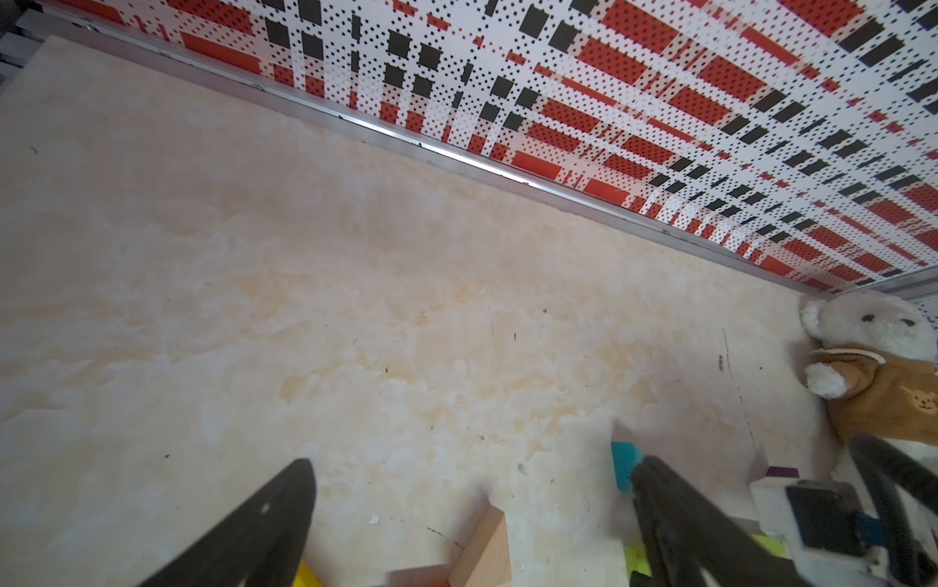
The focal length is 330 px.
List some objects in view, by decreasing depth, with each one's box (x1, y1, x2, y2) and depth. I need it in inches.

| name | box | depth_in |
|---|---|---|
| red block | [583, 179, 629, 205] | 18.8 |
| red block | [511, 151, 561, 180] | 17.6 |
| red block | [604, 155, 652, 179] | 17.6 |
| red block | [527, 123, 581, 152] | 16.2 |
| red block | [623, 135, 674, 163] | 16.1 |
| red block | [541, 99, 599, 133] | 15.0 |
| red block | [669, 87, 730, 125] | 13.8 |
| red block | [179, 31, 260, 74] | 13.3 |
| red block | [699, 56, 766, 101] | 12.6 |
| red block | [577, 38, 648, 85] | 12.4 |
| teal block | [611, 441, 643, 492] | 12.3 |
| red block | [601, 0, 679, 54] | 11.3 |
| wooden triangular block | [448, 505, 512, 587] | 9.2 |

